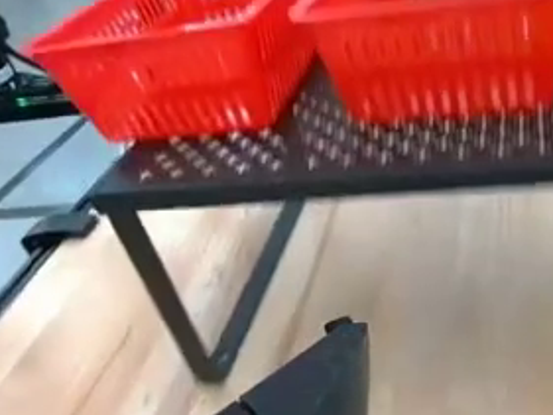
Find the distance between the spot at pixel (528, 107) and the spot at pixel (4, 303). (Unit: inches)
Approximately 16 inches.
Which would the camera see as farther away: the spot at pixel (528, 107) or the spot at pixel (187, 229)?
The spot at pixel (187, 229), I'd say.
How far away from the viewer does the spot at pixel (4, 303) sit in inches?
Estimated at 20 inches.
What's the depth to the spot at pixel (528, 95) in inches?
The depth is 10 inches.
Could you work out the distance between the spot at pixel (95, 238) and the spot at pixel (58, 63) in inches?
Estimated: 10 inches.
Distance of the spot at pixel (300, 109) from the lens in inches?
Its depth is about 13 inches.
